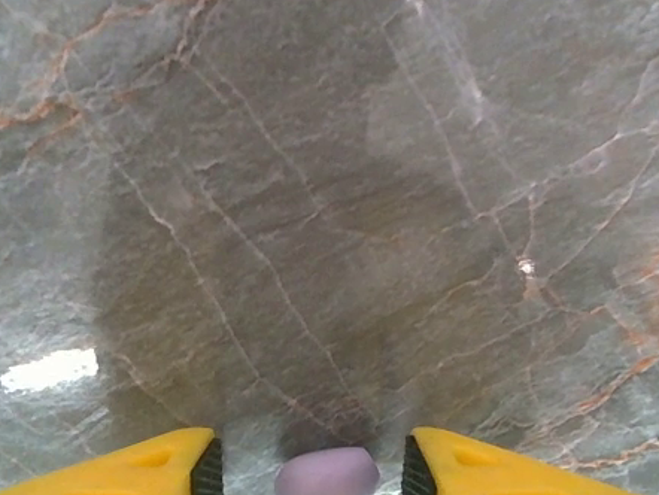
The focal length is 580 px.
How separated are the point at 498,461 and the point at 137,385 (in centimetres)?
5.4

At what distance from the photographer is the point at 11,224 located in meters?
0.078

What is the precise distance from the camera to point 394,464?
9.9 centimetres

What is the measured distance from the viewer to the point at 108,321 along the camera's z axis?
85 mm

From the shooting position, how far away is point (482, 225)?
0.083m

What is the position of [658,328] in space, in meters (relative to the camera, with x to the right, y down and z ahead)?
(0.051, 0.013, 0.092)

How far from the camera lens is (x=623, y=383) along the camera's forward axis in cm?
9.6

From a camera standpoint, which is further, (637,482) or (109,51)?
(637,482)

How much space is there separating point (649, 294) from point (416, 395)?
0.039 metres

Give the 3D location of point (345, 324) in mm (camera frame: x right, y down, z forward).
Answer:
(2, 11, 88)

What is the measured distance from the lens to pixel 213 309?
85mm

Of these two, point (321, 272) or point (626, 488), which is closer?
point (321, 272)

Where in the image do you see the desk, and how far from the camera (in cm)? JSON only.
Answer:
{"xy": [276, 106], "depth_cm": 7.5}

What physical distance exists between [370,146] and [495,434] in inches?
2.11

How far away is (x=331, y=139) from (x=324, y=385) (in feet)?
0.127

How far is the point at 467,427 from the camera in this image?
0.318ft

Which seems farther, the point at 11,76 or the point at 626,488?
the point at 626,488

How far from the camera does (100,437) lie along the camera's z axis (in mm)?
92
